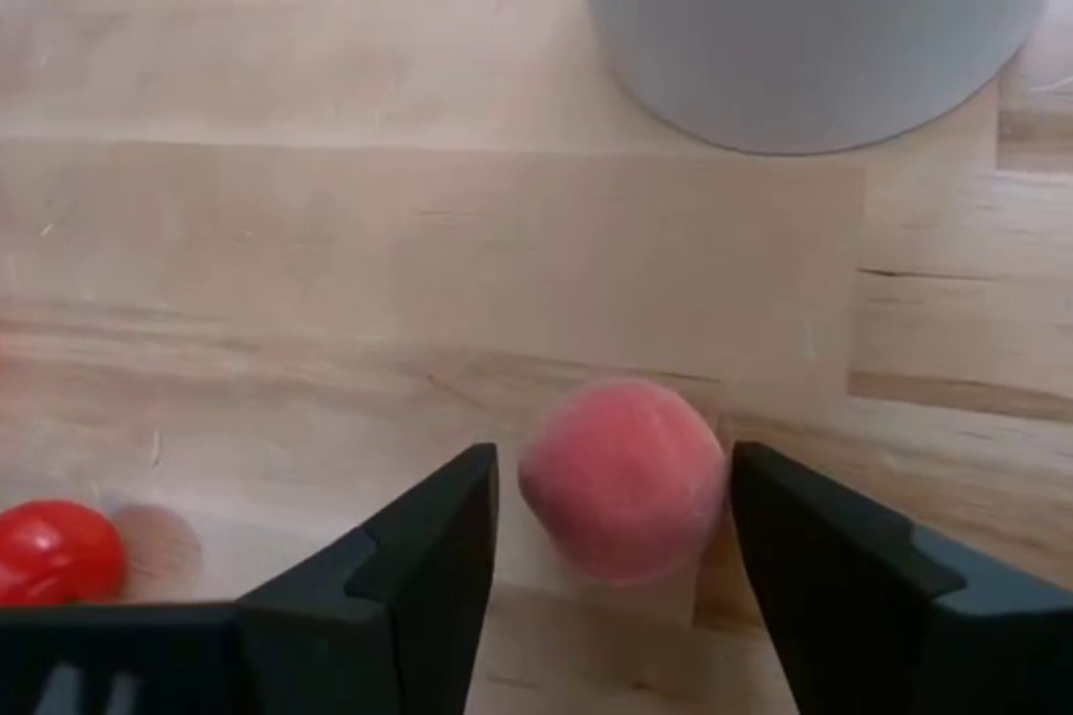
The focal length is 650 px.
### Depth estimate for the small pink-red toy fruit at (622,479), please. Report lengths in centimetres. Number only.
9.6

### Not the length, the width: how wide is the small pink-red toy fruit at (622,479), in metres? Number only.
0.031

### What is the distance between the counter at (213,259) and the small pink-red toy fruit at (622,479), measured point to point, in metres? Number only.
0.122

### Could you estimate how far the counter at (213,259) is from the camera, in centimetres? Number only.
15.8

